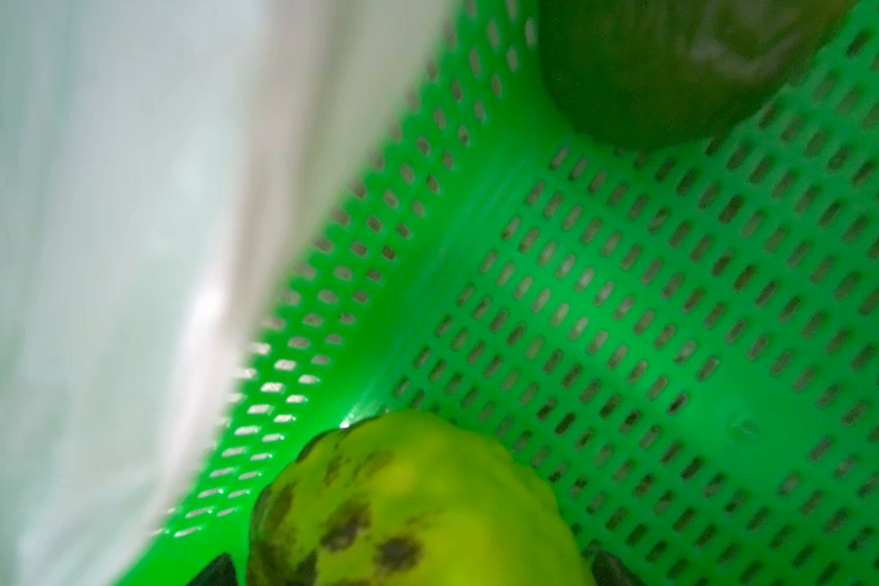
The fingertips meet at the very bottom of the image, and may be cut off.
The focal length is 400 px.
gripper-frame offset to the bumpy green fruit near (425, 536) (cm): 0.3 to the right, 3.0 up and 1.5 back
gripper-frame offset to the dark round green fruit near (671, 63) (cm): 5.3 to the right, 9.9 up and 3.4 forward
